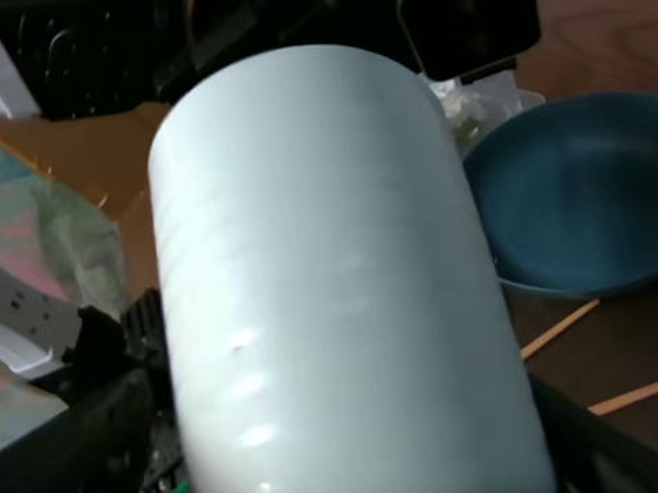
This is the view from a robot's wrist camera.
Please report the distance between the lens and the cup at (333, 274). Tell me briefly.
About 69 millimeters from the camera.
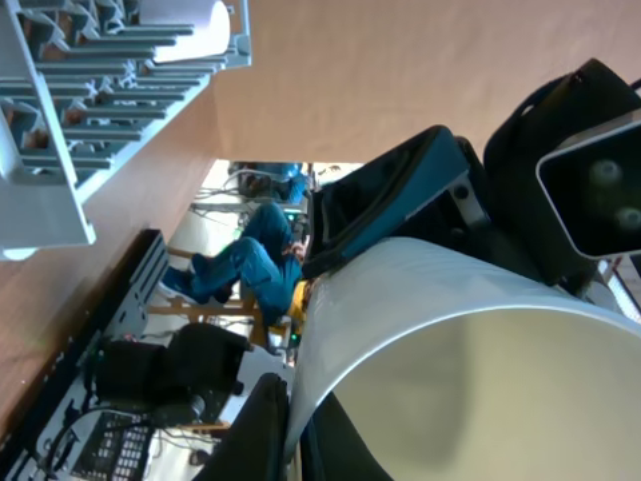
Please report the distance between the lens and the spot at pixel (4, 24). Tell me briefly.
About 196 millimeters from the camera.
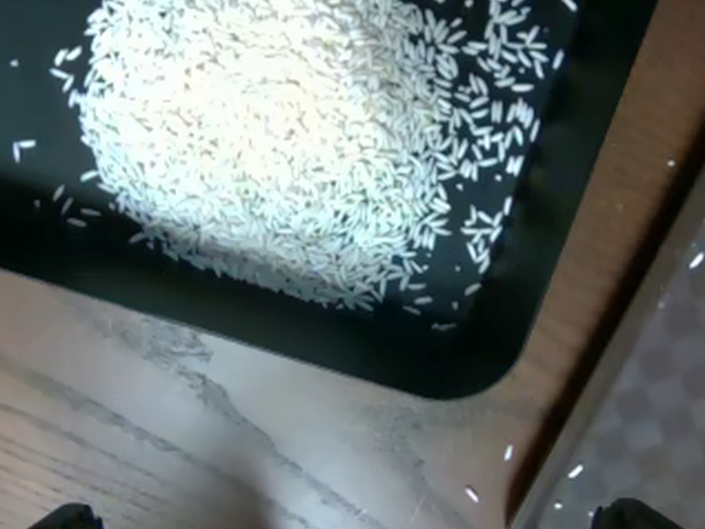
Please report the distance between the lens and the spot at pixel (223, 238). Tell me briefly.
About 251 millimeters from the camera.
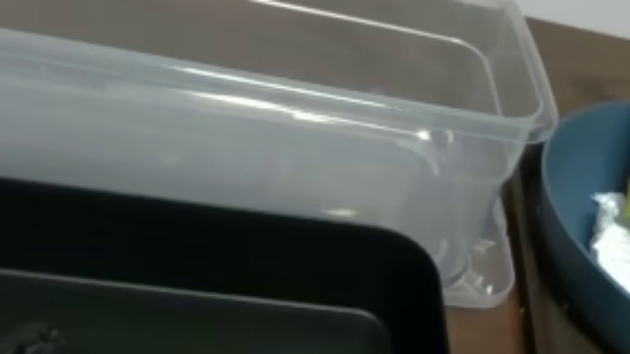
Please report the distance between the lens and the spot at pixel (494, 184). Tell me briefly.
About 289 millimeters from the camera.
